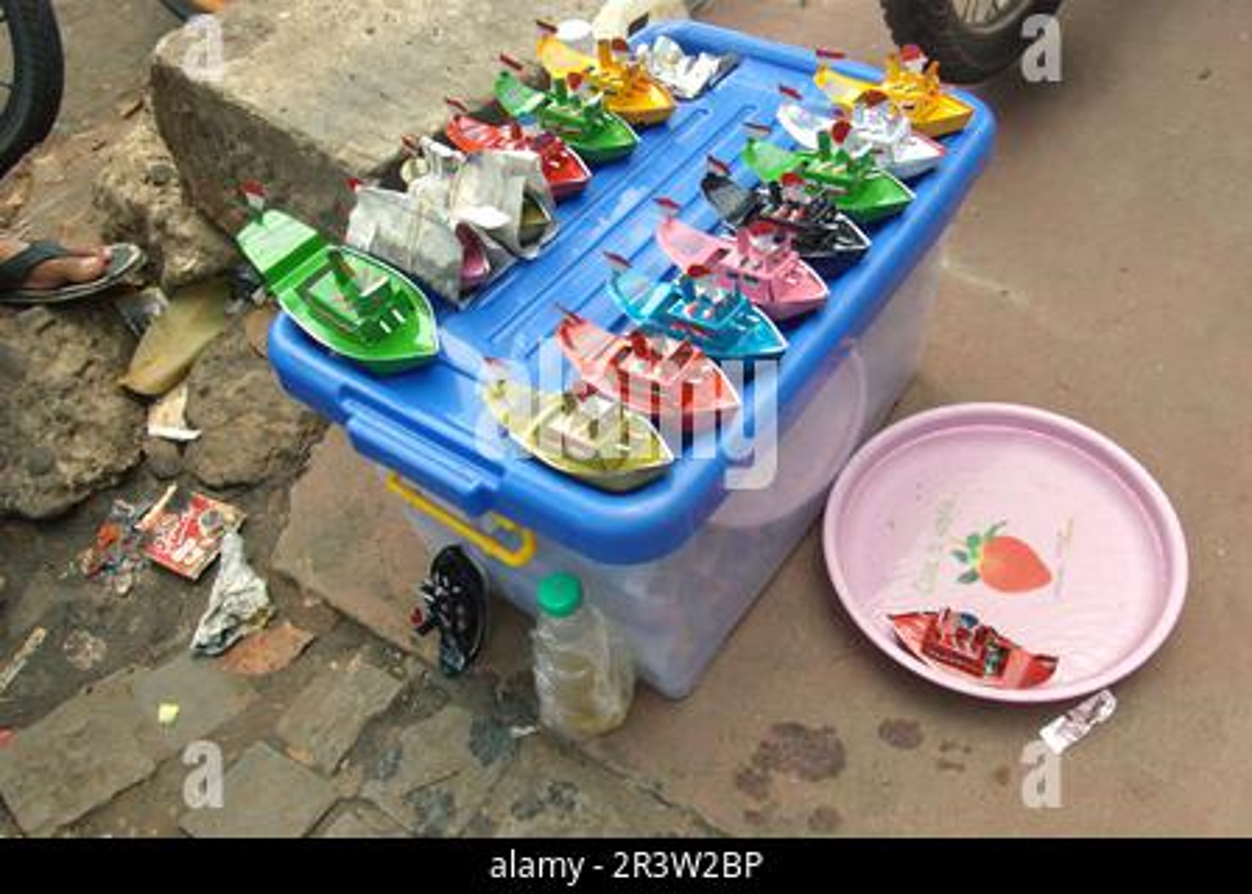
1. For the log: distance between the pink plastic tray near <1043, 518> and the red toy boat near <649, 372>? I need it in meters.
About 0.43 m
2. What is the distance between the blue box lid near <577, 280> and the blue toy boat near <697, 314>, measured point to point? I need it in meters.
About 0.12 m
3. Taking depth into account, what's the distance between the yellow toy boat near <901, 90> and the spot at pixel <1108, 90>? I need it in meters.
About 0.54 m
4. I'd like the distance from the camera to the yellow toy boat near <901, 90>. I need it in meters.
About 1.28 m
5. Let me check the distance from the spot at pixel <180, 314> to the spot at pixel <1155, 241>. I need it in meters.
About 0.93 m
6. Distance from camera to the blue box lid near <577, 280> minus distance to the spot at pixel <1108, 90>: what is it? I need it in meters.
About -0.51 m
